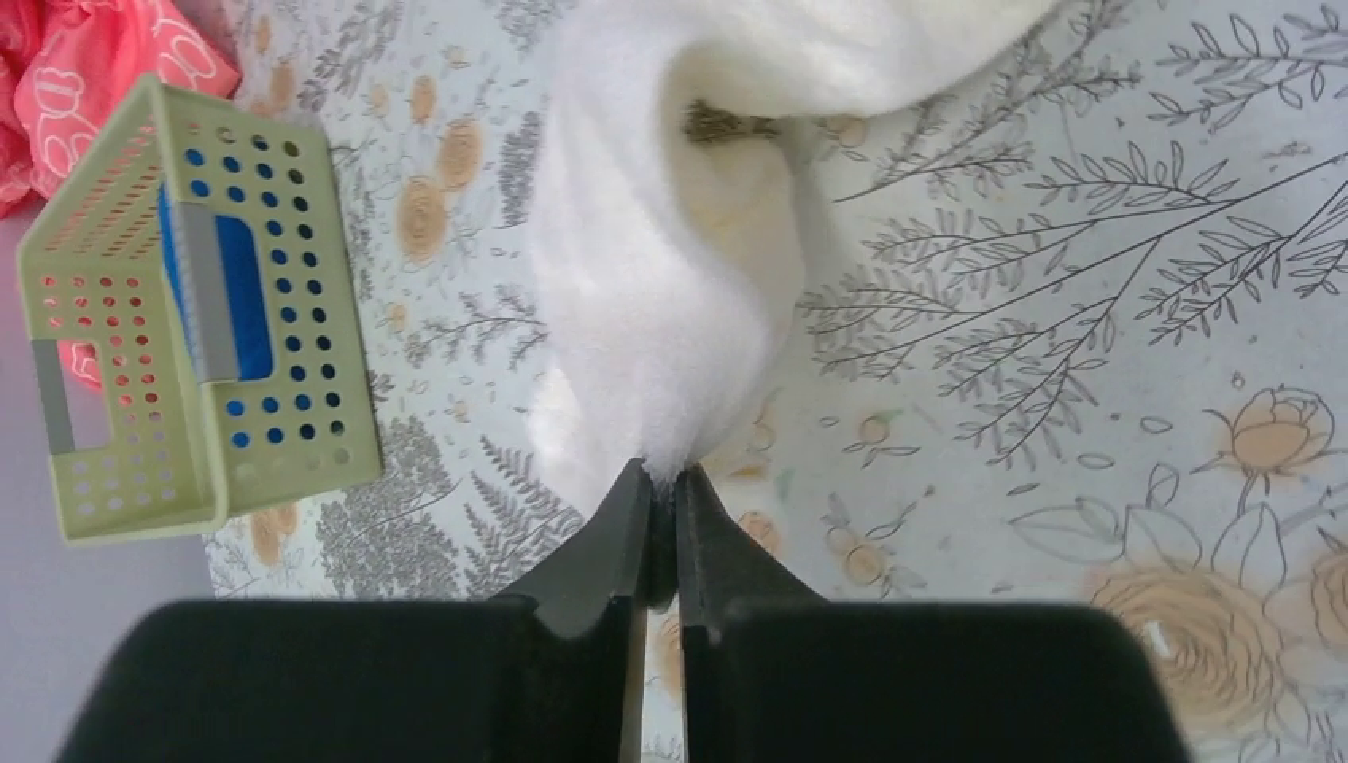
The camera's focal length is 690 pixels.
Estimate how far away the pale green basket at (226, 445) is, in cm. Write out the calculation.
True size: about 19.6 cm
Edges: (153, 79), (224, 519)
Apparent size = sqrt((224 - 153)^2 + (519 - 79)^2) = 446 px
Distance from the camera = focal length * true size / apparent size = 690 * 19.6 / 446 = 30.3 cm
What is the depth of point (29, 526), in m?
0.503
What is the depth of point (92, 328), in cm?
48.6
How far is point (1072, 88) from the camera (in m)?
0.165
